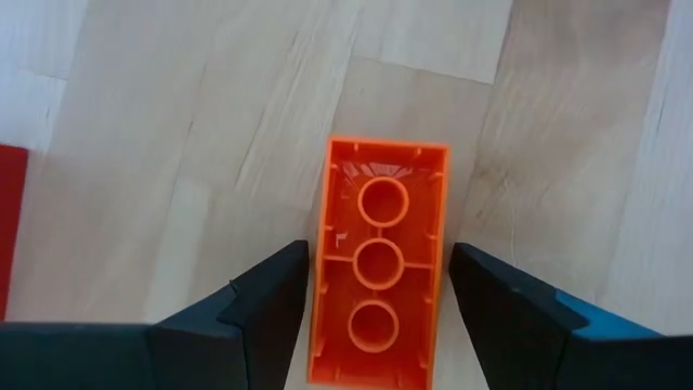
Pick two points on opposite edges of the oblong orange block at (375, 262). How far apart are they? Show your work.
Real size: about 3.3 cm
Opposite edges: (316, 259), (441, 267)
Size in pixels = sqrt((441 - 316)^2 + (267 - 259)^2) = 125 px
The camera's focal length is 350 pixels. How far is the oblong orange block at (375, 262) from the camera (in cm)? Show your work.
Distance from the camera = focal length * real size / size in pixels = 350 * 3.3 / 125 = 9.2 cm
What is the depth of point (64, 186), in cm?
11.8
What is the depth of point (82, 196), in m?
0.12
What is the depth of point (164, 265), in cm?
11.4
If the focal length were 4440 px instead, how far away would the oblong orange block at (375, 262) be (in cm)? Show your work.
Distance from the camera = focal length * real size / size in pixels = 4440 * 3.3 / 125 = 117.2 cm
